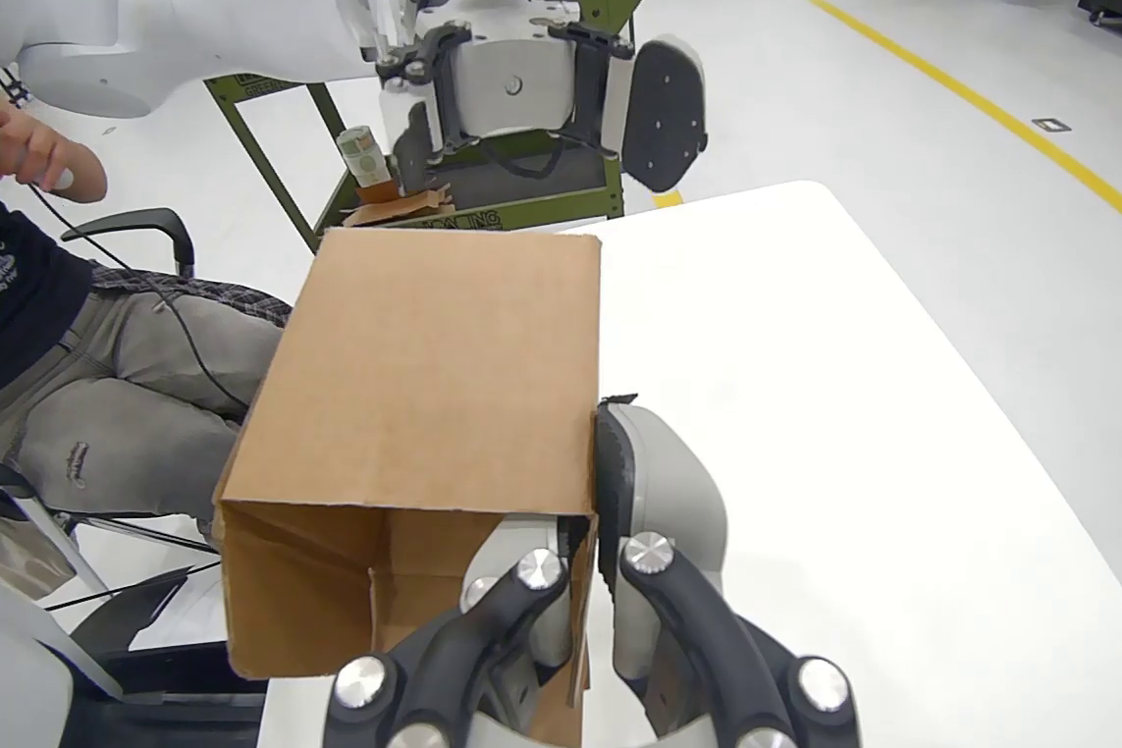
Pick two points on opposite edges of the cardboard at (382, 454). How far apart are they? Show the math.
Physical size: about 7.8 cm
Endpoints: (235, 450), (592, 462)
Size in pixels = sqrt((592 - 235)^2 + (462 - 450)^2) = 357 px
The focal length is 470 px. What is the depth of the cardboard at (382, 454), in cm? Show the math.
Distance from the camera = focal length * physical size / size in pixels = 470 * 7.8 / 357 = 10.3 cm
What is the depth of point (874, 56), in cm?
202.6
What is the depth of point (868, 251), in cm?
48.4
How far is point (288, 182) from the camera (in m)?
2.038
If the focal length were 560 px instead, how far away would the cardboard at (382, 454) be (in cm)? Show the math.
Distance from the camera = focal length * physical size / size in pixels = 560 * 7.8 / 357 = 12.2 cm
